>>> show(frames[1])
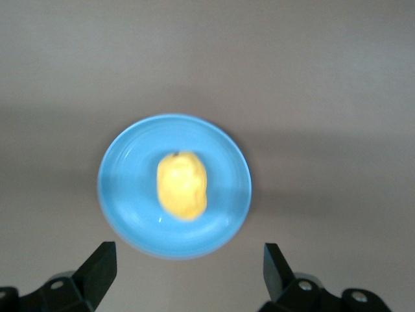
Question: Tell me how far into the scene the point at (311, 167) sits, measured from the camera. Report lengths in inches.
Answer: 13.4

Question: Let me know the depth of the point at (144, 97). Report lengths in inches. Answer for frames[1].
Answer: 12.6

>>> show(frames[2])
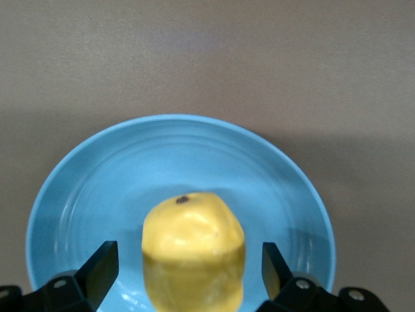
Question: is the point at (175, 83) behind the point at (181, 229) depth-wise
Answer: Yes

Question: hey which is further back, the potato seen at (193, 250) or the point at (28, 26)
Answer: point at (28, 26)

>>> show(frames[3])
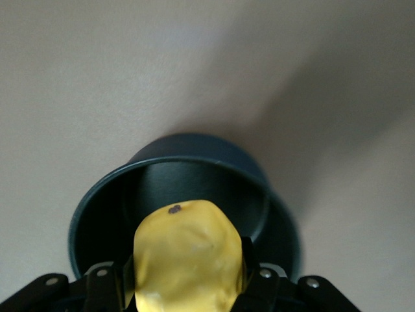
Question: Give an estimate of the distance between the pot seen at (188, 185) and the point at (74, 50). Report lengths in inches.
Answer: 6.2

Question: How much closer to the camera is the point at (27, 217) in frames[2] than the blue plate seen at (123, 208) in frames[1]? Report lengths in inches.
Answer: 6.4

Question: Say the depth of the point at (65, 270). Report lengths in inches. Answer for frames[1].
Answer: 15.2

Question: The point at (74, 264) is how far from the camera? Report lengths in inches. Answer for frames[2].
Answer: 6.9

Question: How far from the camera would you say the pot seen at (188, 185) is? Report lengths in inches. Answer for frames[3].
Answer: 9.5

